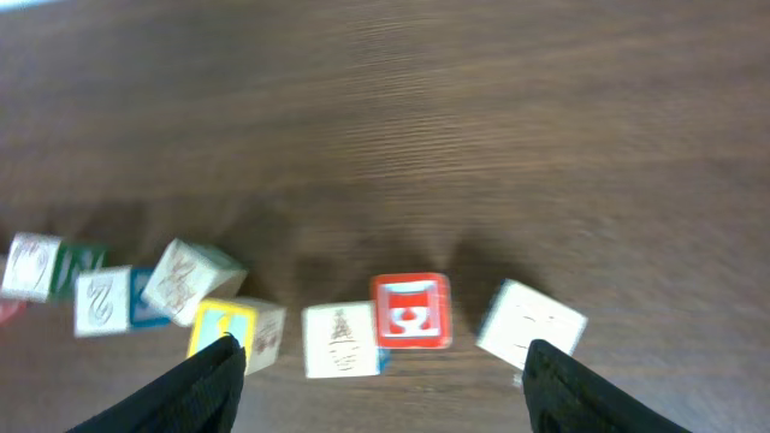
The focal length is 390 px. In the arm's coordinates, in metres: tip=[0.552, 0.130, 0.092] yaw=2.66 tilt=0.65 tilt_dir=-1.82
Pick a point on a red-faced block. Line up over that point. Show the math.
Red-faced block: at (413, 313)
Where the gripper would land: (410, 332)
Offset right in the picture ≈ 0.002 m
Offset up in the picture ≈ 0.008 m
Picture right, in the arm's axes = (cos(yaw), sin(yaw)) = (cos(2.66), sin(2.66)) = (-0.886, 0.463)
Picture up, in the arm's axes = (-sin(yaw), cos(yaw)) = (-0.463, -0.886)
Move = offset right × picture right + offset up × picture up = 0.002 × (-0.886, 0.463) + 0.008 × (-0.463, -0.886) = (-0.005, -0.006) m
Goal = tip + move = (0.552, 0.130) + (-0.005, -0.006) = (0.547, 0.124) m
Distance to move = √((-0.005)² + (-0.006)²) = 0.008 m
Lined up before the move (within 0.02 m)? 0.008 < 0.02, so yes
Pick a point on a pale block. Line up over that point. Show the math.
Pale block: at (527, 318)
Where the gripper would land: (410, 332)
Offset right in the picture ≈ 0.046 m
Offset up in the picture ≈ 0.006 m
Picture right, in the arm's axes = (cos(yaw), sin(yaw)) = (cos(2.66), sin(2.66)) = (-0.886, 0.463)
Picture up, in the arm's axes = (-sin(yaw), cos(yaw)) = (-0.463, -0.886)
Move = offset right × picture right + offset up × picture up = 0.046 × (-0.886, 0.463) + 0.006 × (-0.463, -0.886) = (-0.044, 0.016) m
Goal = tip + move = (0.552, 0.130) + (-0.044, 0.016) = (0.508, 0.146) m
Distance to move = √((-0.044)² + 0.016²) = 0.047 m
Lined up before the move (within 0.02 m)? 0.047 ≥ 0.02, so no
